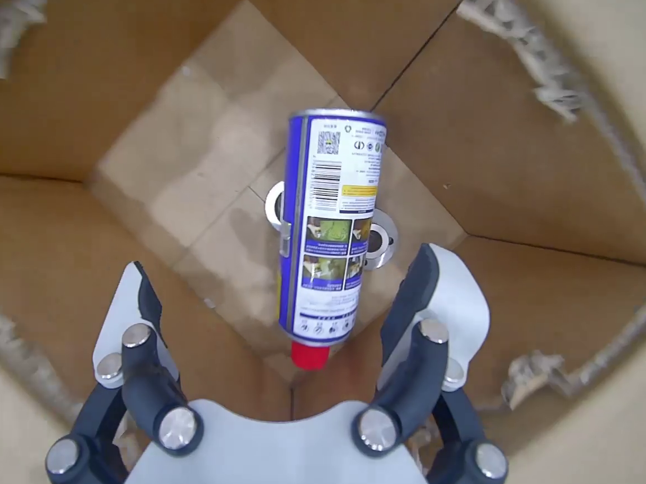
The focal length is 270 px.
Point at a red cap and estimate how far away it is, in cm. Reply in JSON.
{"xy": [309, 354], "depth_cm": 21.1}
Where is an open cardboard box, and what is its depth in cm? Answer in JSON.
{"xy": [40, 123], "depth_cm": 16.4}
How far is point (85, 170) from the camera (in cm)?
23.7
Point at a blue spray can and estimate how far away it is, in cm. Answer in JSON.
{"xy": [332, 208], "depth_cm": 17.1}
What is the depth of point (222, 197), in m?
0.249
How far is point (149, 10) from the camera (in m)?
0.163
